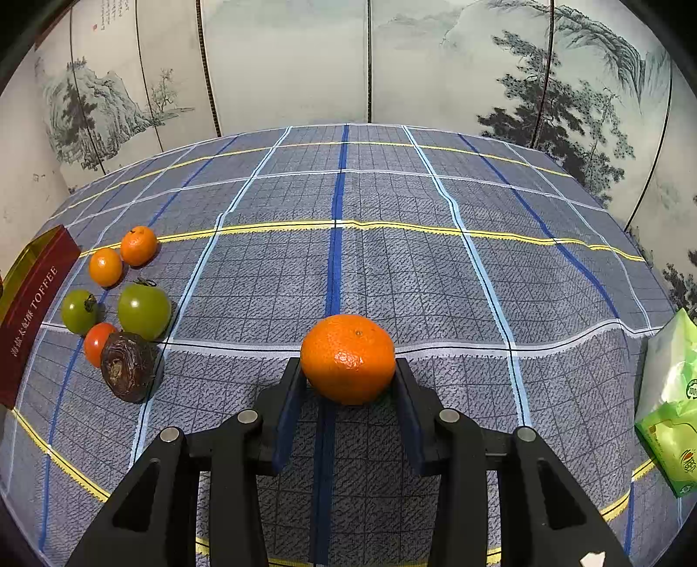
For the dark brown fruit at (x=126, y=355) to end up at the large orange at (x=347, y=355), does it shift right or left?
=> right
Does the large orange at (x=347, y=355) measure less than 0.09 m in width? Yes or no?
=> yes
